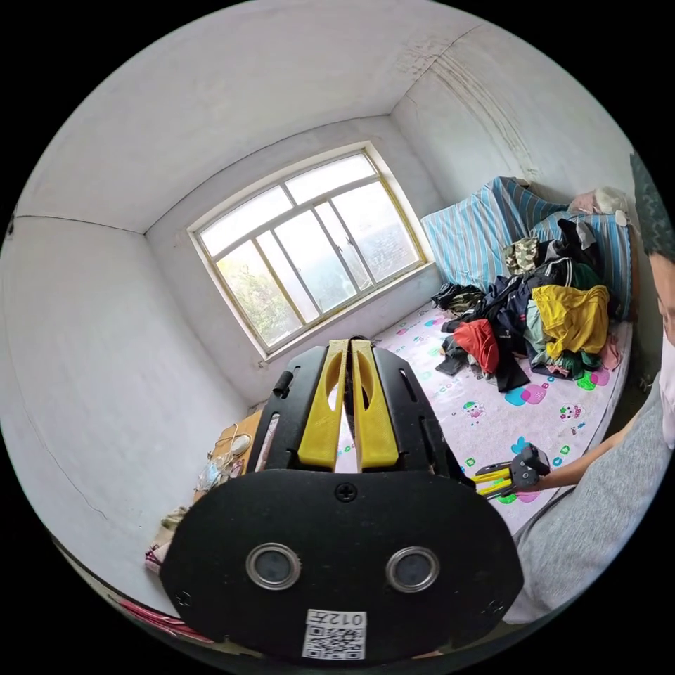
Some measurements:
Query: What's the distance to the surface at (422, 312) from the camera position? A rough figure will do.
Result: around 196 cm
